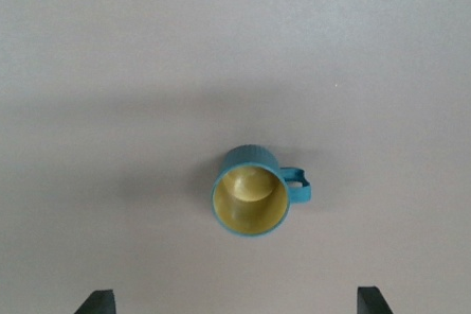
Question: distance from fingertips to the small handle seen at (x=300, y=194)?
Answer: 31.0 cm

Question: What's the distance between the gripper's fingertips and the cup seen at (x=255, y=191)?
Answer: 35.1 cm

